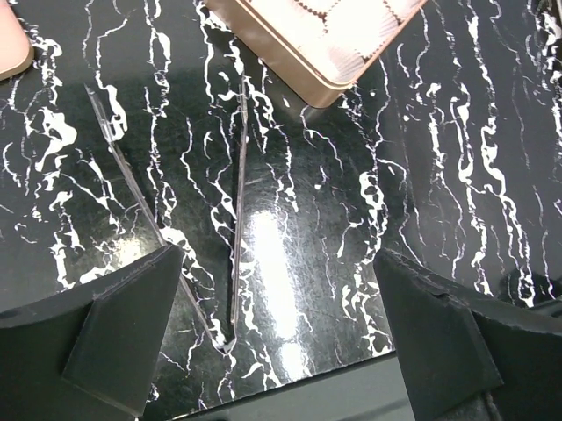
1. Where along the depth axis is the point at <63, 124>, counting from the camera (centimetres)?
31.4 centimetres
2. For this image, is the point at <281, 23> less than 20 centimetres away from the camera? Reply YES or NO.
NO
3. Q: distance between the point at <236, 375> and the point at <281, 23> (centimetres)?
35.5 centimetres
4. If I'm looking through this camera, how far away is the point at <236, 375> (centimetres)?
34.2 centimetres
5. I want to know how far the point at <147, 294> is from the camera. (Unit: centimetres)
11.2 centimetres
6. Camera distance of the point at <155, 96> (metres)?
0.333 metres
